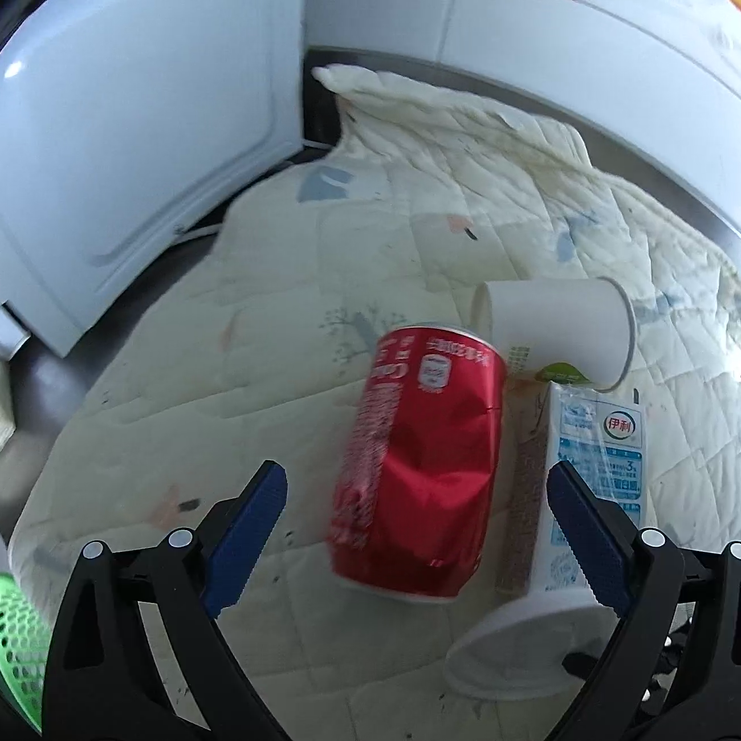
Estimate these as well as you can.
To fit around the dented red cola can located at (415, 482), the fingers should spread 0.059 m.
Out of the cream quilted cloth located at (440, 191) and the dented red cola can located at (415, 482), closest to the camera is the dented red cola can.
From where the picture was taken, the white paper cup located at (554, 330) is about 0.172 m away.
